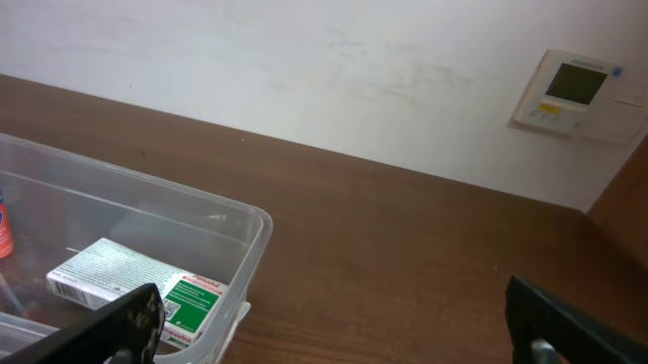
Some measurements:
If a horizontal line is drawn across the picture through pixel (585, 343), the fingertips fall above it.
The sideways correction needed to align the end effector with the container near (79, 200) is 207 mm to the left.
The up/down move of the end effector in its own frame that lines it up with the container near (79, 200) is 60 mm down.
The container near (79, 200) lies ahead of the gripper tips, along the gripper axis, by 172 mm.
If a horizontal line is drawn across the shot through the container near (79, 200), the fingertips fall below it.
